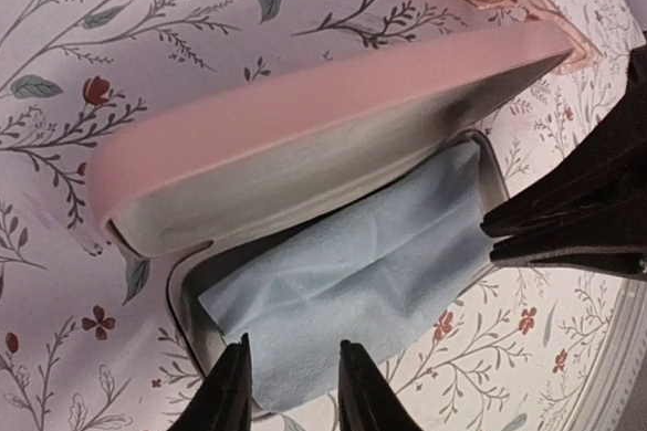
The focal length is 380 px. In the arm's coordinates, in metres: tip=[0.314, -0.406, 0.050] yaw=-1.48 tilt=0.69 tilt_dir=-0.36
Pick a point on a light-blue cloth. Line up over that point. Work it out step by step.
Light-blue cloth: pixel (367, 277)
Going straight down, the gripper lands at: (260, 326)
Error right in the image ≈ 0.042 m
Error up in the image ≈ 0.017 m
Image right, in the arm's axes = (cos(yaw), sin(yaw)) = (cos(-1.48), sin(-1.48)) = (0.091, -0.996)
Image up, in the arm's axes = (-sin(yaw), cos(yaw)) = (0.996, 0.091)
Move = error right * image right + error up * image up = 0.042 * (0.091, -0.996) + 0.017 * (0.996, 0.091) = (0.021, -0.040) m
Target = tip + move = (0.314, -0.406) + (0.021, -0.040) = (0.335, -0.446) m
Length of the move = sqrt(0.021^2 + (-0.040)^2) = 0.045 m
Lined up to begin with (within 0.02 m)? 0.045 >= 0.02, so no
